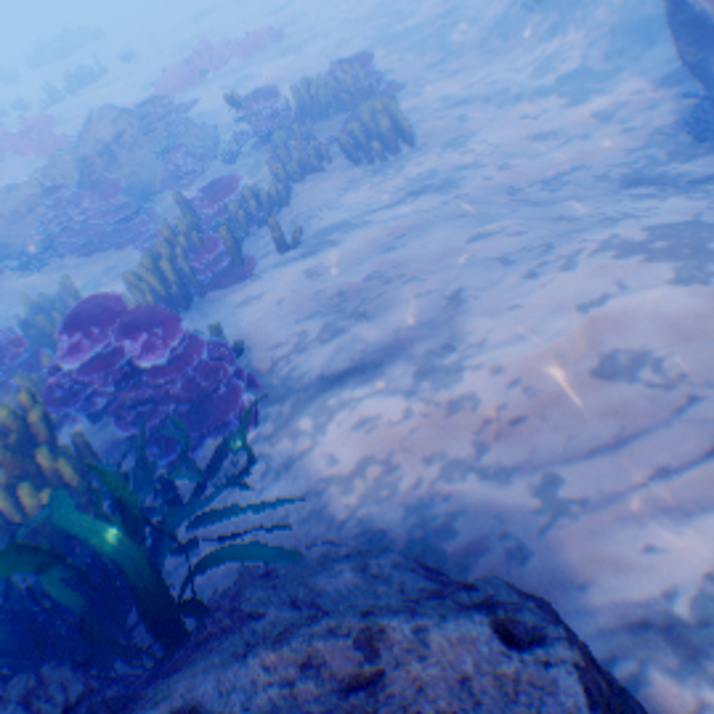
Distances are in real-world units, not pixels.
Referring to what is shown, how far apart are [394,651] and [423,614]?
0.22 m

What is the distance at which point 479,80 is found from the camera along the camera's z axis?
15379mm

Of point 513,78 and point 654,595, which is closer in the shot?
point 654,595

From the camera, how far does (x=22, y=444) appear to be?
6.91m

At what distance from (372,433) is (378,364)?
852 mm

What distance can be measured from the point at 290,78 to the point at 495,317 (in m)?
15.1

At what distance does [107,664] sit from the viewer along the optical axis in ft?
17.9

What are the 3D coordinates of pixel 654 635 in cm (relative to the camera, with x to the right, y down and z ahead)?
(129, 119, 439)

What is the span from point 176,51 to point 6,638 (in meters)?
26.8

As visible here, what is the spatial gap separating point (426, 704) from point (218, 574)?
2.87 metres

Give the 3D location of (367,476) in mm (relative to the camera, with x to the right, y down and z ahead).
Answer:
(28, 738, 5970)

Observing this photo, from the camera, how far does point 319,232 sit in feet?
38.5

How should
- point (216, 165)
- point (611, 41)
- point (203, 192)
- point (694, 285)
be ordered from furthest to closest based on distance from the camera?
point (216, 165) > point (611, 41) > point (203, 192) > point (694, 285)

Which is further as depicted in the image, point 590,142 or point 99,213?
point 99,213

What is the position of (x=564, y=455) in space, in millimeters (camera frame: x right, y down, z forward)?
(1156, 509, 5369)

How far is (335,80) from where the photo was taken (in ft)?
52.7

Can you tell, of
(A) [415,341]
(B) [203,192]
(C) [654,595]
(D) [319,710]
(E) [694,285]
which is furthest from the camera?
(B) [203,192]

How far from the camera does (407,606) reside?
12.5 feet

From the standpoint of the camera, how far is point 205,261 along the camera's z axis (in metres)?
11.1

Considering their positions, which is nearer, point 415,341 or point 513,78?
point 415,341

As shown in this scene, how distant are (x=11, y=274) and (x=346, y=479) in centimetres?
1207

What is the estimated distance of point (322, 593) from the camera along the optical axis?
4.52 m

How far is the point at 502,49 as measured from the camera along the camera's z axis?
16199 mm
